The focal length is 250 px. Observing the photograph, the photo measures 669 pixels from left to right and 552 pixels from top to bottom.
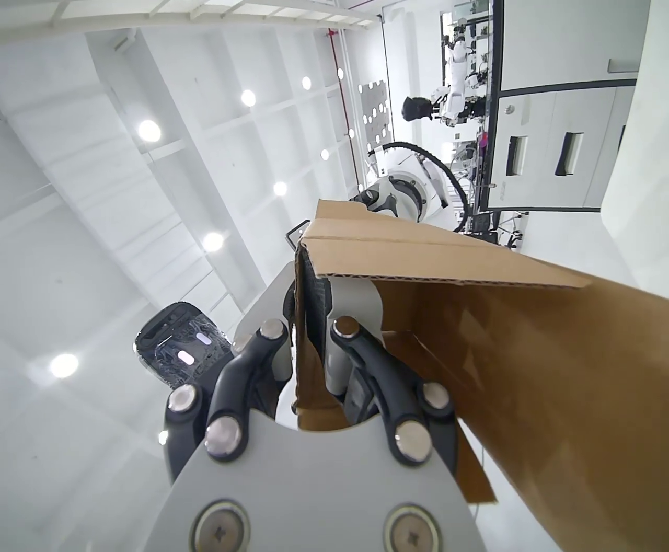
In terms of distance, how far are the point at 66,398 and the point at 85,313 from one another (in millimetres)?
1362

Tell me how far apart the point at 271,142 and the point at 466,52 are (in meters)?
4.540

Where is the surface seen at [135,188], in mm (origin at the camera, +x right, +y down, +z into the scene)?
(-2995, -1268, 3837)

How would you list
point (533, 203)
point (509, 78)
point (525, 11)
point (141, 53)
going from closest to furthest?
point (525, 11)
point (509, 78)
point (533, 203)
point (141, 53)

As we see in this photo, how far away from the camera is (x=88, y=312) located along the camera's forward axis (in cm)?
386.3

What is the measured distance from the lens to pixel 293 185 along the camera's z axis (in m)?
5.888

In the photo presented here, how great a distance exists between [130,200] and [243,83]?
3.178 m

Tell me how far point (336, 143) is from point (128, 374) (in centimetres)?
677.4

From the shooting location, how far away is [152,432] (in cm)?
448.6

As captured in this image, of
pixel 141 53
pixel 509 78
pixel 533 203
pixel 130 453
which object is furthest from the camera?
pixel 130 453

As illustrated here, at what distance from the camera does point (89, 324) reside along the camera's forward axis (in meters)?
3.878

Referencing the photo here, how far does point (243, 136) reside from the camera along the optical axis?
4.927 metres

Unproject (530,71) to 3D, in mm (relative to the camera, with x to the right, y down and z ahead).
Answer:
(530, -512, 592)

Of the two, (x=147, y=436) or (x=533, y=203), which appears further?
(x=147, y=436)

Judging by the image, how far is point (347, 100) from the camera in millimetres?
6519

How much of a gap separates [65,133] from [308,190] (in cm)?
434.8

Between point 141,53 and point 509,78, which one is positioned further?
point 141,53

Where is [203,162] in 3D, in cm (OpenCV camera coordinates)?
(-212.5, -184.4, 428.4)

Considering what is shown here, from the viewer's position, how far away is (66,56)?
10.317ft

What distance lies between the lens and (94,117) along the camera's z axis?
3457 millimetres

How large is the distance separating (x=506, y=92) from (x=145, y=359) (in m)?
1.100

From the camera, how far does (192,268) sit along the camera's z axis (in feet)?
14.467
